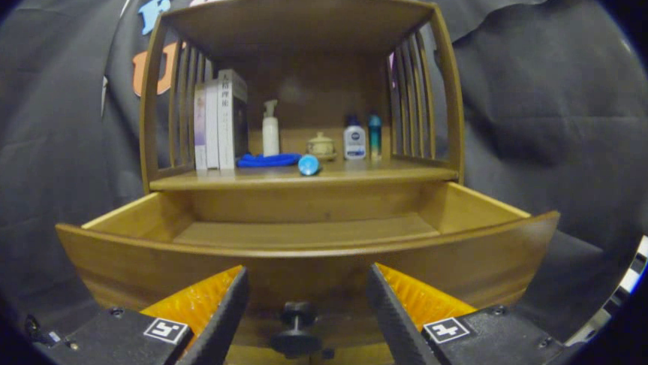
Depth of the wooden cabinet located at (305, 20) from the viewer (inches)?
16.0
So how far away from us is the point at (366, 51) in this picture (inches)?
23.5
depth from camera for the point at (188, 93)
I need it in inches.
18.5
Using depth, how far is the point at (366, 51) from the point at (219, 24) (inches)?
16.4
